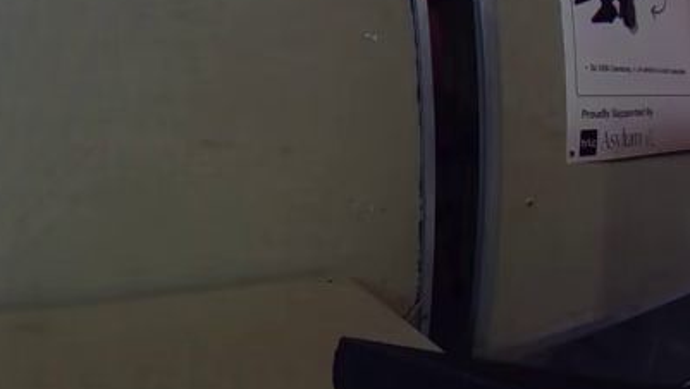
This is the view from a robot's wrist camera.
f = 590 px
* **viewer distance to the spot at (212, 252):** 56.7 cm
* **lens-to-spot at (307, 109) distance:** 58.5 cm
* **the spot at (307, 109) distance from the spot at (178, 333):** 25.4 cm
